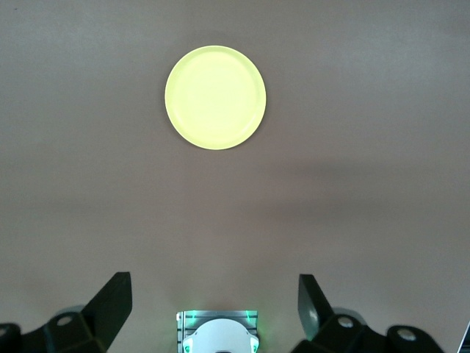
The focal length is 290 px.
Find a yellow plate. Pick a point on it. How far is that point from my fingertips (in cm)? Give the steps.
Where the fingertips would meet: pixel (218, 281), depth ≈ 16.4 cm
Yellow plate: pixel (214, 91), depth ≈ 52.7 cm
Forward = object depth − fingertip depth = 52.7 − 16.4 = 36.3 cm
Right of the fingertips ≈ -3.0 cm
Down from the fingertips ≈ -21.9 cm
Total distance = √(forward² + right² + down²) = √(36.3² + (-3.0)² + (-21.9)²) = 42.5 cm
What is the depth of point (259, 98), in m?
0.53
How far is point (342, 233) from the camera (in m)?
0.64
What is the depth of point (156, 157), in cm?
55.9
